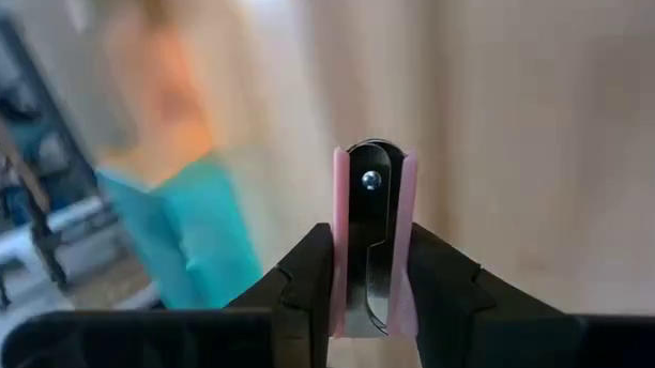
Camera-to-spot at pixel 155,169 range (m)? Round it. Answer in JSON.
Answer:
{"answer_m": 0.31}
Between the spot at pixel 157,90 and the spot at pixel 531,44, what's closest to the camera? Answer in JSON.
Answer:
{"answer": "spot at pixel 531,44"}
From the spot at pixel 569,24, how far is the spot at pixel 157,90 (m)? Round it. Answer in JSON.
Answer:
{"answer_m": 0.33}
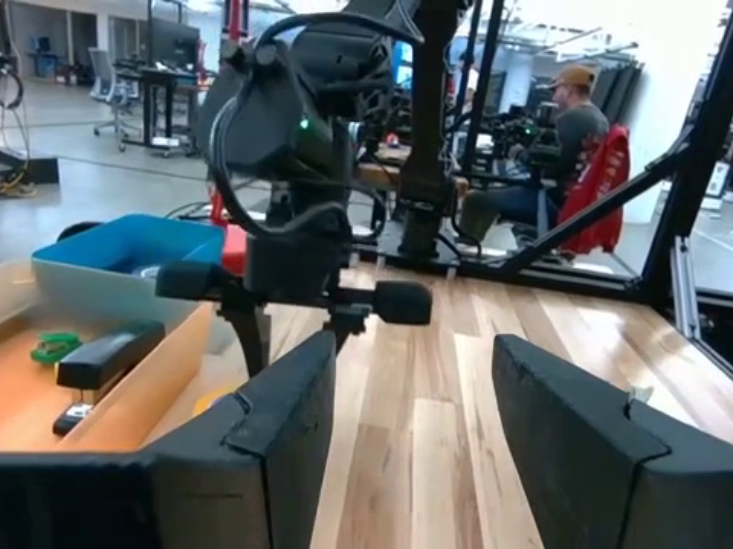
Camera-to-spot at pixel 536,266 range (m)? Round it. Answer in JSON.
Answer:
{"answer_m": 0.79}
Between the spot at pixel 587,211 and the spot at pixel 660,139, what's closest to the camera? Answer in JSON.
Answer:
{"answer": "spot at pixel 587,211"}
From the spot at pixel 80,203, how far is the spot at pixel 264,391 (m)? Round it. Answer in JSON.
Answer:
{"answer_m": 4.19}
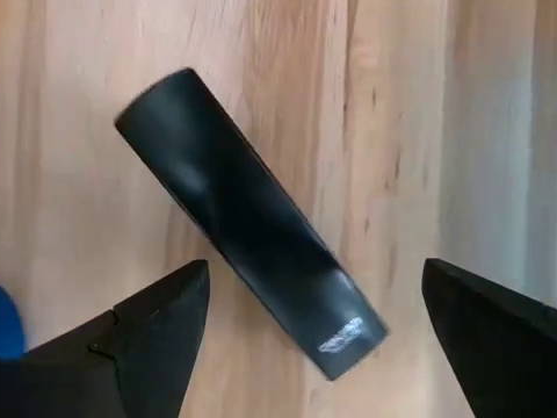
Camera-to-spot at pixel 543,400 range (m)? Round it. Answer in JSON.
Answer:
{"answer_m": 0.06}
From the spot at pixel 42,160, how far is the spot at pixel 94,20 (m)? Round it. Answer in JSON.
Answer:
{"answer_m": 0.06}
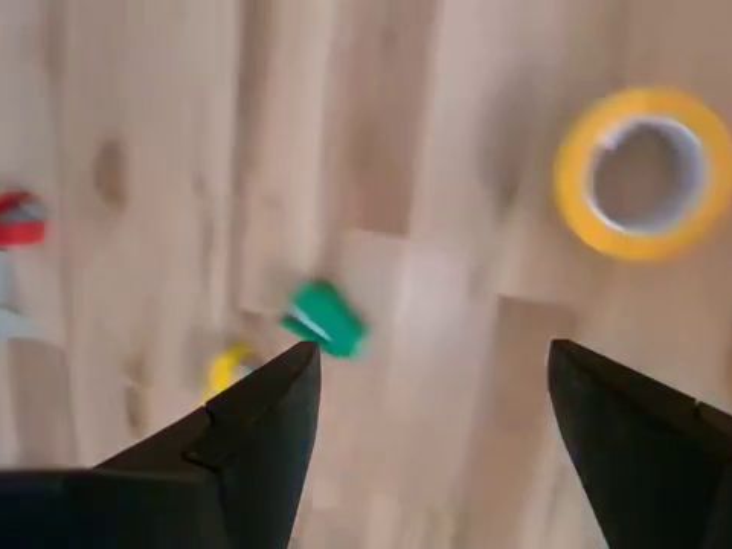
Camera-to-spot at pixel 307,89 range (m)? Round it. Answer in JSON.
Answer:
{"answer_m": 0.22}
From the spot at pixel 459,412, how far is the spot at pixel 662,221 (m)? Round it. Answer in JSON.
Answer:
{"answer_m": 0.12}
